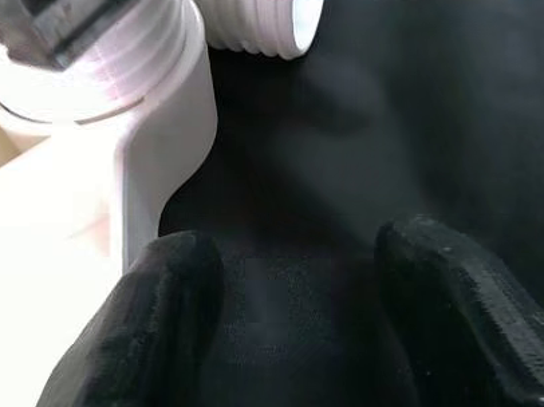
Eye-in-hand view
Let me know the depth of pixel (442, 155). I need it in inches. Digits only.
5.0
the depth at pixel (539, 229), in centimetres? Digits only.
11.5
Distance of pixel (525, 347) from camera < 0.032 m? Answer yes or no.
no
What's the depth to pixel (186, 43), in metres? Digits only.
0.099
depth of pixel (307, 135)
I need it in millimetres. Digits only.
133
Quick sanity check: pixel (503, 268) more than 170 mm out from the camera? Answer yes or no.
no
